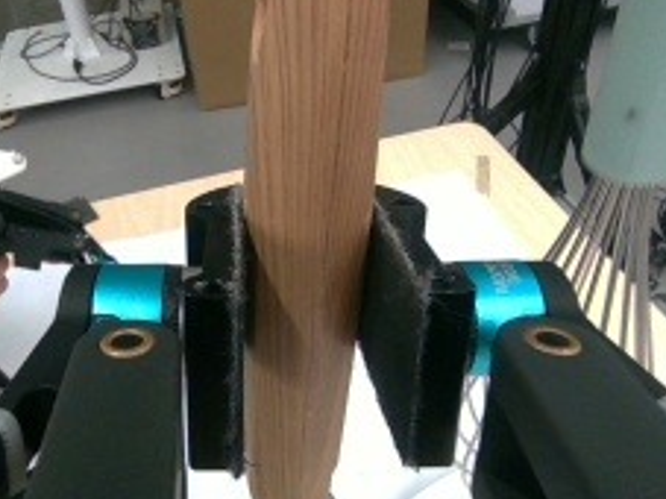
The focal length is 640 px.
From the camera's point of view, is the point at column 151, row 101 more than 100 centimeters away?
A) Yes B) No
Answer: A)
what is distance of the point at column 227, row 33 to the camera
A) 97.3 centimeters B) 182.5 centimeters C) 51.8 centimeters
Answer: B)
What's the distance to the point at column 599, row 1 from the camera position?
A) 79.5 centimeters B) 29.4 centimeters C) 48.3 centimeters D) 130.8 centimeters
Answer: D)
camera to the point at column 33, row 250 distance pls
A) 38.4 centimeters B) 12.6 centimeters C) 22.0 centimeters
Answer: A)
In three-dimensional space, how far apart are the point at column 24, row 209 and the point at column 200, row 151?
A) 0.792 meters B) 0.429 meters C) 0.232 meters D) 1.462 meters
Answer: D)
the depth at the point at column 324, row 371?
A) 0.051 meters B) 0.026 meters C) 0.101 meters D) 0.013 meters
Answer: C)
